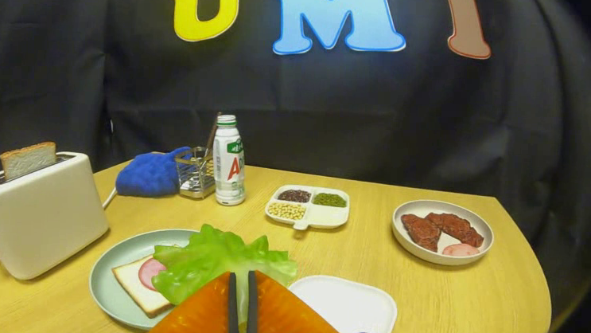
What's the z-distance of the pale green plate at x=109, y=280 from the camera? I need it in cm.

25.2 centimetres

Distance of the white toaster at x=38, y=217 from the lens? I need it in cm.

22.6 centimetres

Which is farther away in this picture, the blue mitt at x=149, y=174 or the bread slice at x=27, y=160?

the blue mitt

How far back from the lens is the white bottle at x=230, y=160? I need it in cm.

49.9 centimetres

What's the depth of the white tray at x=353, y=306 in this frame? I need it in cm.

26.7 centimetres

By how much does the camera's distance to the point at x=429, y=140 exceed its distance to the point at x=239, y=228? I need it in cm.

16.3 centimetres

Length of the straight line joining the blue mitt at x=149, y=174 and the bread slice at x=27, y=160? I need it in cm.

31.1 centimetres

